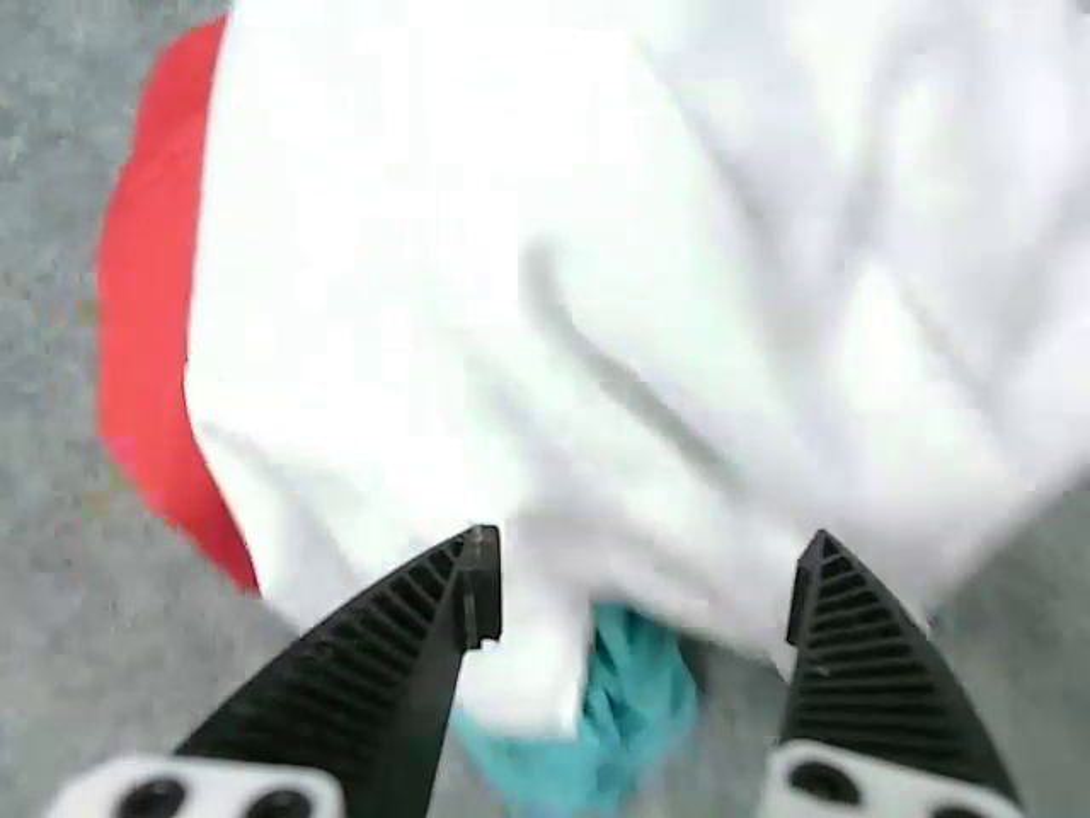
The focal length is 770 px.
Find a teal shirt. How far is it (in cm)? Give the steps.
Location: (622, 718)
Opposite edges: (498, 788), (681, 649)
Apparent size = sqrt((681 - 498)^2 + (788 - 649)^2) = 230 px
Real size: about 5.4 cm
Distance = focal length * real size / apparent size = 770 * 5.4 / 230 = 18.1 cm
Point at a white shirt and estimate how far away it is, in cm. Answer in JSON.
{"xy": [648, 290], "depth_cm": 18.1}
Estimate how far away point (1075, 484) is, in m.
0.187
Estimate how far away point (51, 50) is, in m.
0.207
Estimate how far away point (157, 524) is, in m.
0.203
